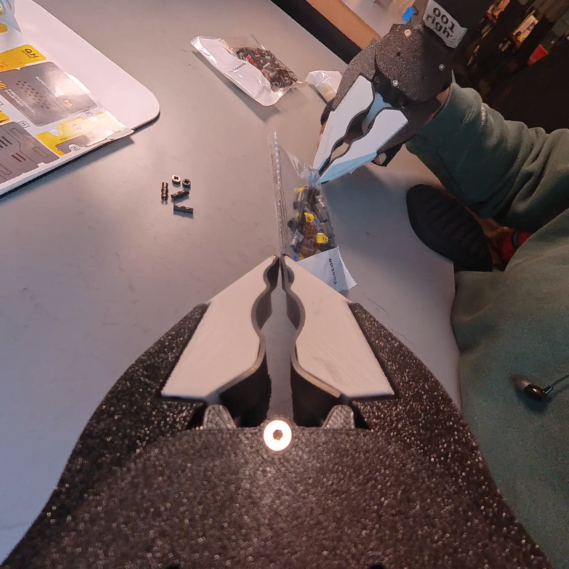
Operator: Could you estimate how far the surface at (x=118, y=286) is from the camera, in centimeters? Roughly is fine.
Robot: 17 cm
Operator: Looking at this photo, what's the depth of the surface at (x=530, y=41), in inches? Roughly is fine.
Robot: 123 in
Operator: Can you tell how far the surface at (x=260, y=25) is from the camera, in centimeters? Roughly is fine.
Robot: 40 cm
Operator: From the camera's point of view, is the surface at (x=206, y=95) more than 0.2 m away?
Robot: Yes
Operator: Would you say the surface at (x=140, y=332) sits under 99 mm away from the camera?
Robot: No
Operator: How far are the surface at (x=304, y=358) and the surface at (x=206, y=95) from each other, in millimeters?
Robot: 331 mm
